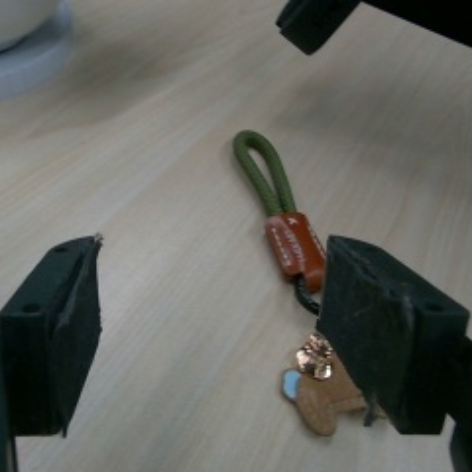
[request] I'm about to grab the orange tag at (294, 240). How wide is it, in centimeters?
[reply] 2.2cm
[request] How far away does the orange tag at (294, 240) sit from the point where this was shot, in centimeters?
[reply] 20.0cm
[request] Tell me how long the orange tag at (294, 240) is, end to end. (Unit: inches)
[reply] 1.6in
